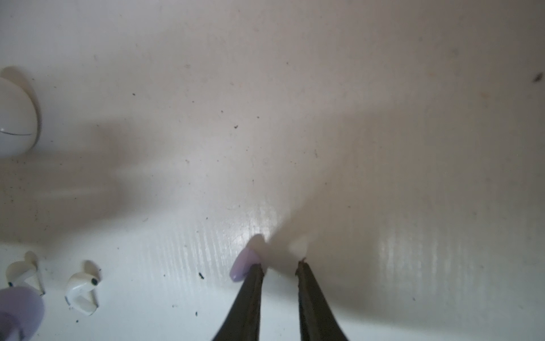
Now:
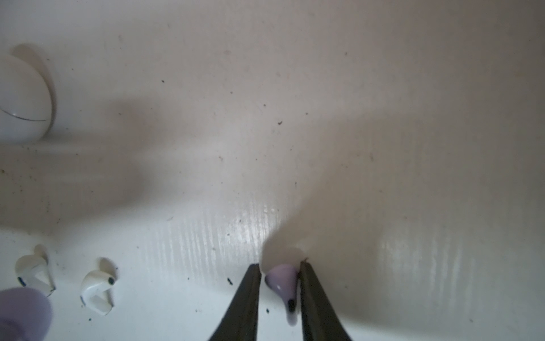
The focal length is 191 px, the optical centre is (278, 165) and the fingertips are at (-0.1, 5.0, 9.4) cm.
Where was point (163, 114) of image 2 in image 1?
[135, 123]
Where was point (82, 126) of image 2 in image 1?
[65, 139]
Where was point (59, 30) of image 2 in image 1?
[42, 53]
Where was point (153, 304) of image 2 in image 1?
[134, 302]
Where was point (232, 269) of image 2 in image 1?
[203, 264]
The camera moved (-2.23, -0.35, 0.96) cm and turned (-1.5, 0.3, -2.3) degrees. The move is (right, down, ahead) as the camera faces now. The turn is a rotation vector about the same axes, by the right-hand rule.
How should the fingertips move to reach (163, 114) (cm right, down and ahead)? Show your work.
In image 1: (135, 123)
Lens distortion: small
Without the rotation = (135, 123) rotated by (1.5, -0.3, 2.3) degrees = (134, 112)
Parallax in x = 134 - 163 = -29 px
Pixels from centre = 134 - 278 = -144 px
Depth = (focal length · move right - pixels from centre · move ahead) / parallax = (191 · (-2.23) - (-144) · 0.96) / (-29) = (-425.93 - (-138.24)) / (-29) = -287.69 / (-29) = 9.9 cm
Right of the camera ≈ -6.0 cm
Down from the camera ≈ -2.5 cm
Offset = (right, down, depth) - fingertips = (-6.0, -2.5, 9.9) - (-0.1, 5.0, 9.4) = (-5.9, -7.5, 0.5) cm
If I closed now, would that point be between the fingertips? no
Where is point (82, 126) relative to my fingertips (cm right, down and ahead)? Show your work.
In image 1: (65, 139)
Lens distortion: small
Without the rotation = (65, 139) rotated by (1.5, -0.3, 2.3) degrees = (63, 125)
Parallax in x = 63 - 82 = -19 px
Pixels from centre = 63 - 278 = -215 px
Depth = (focal length · move right - pixels from centre · move ahead) / parallax = (191 · (-2.23) - (-215) · 0.96) / (-19) = (-425.93 - (-206.4)) / (-19) = -219.53 / (-19) = 11.6 cm
Right of the camera ≈ -12.0 cm
Down from the camera ≈ -2.2 cm
Offset = (right, down, depth) - fingertips = (-12.0, -2.2, 11.6) - (-0.1, 5.0, 9.4) = (-11.9, -7.2, 2.2) cm
If I closed now, would that point be between the fingertips? no
